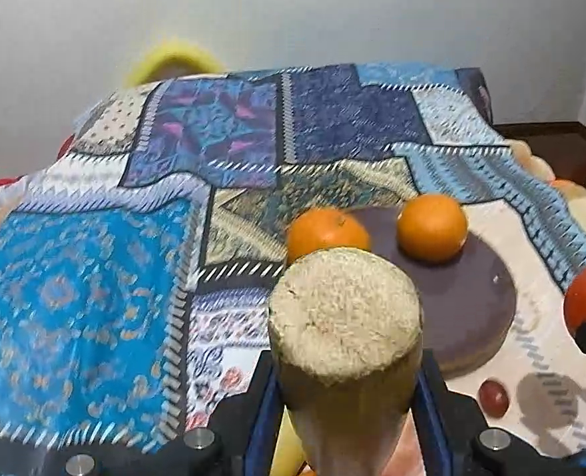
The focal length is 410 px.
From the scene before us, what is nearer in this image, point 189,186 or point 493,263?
point 493,263

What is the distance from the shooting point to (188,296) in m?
0.329

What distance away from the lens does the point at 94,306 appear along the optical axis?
0.984ft

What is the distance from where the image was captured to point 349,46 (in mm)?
1364

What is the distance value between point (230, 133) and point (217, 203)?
0.482 feet

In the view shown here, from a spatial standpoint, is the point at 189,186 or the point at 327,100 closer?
the point at 189,186

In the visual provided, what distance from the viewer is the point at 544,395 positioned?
0.242 m

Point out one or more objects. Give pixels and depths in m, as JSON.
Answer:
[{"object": "small dark red fruit", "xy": [494, 397], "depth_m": 0.234}]

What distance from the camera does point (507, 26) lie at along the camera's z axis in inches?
56.18

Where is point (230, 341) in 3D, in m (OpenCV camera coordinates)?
(-0.047, 0.075, 0.293)

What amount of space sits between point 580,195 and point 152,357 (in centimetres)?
51.6

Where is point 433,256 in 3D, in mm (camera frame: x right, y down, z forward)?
(122, 16, 341)

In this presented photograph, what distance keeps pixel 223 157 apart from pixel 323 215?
22.5 cm

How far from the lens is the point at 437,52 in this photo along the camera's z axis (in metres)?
1.454

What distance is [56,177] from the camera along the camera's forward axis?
1.464 ft

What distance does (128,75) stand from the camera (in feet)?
3.971

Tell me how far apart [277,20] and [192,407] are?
128.9 cm

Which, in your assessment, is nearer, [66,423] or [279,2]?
[66,423]
